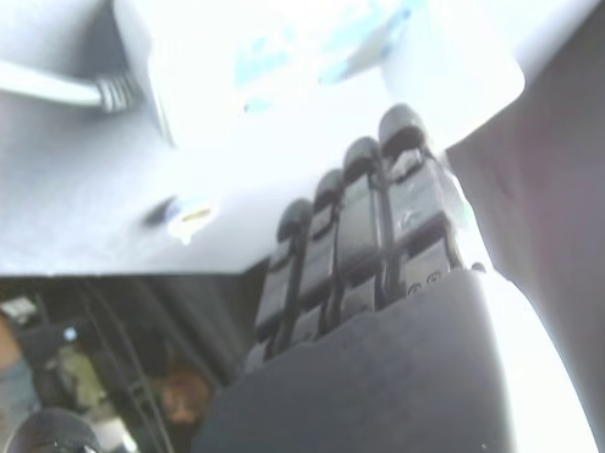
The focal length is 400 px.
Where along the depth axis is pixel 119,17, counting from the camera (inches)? It's about 5.7 in away.
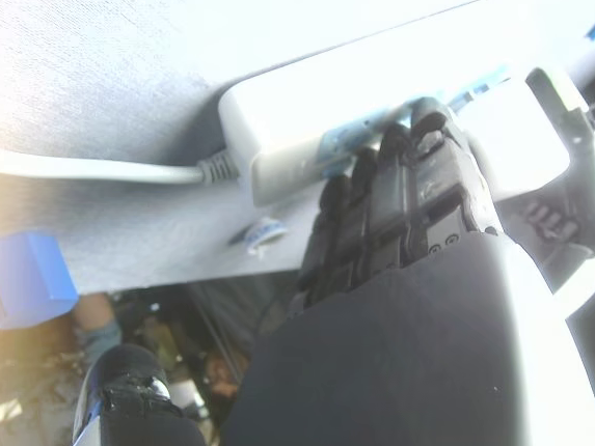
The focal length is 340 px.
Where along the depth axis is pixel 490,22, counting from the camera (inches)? It's about 6.1 in away.
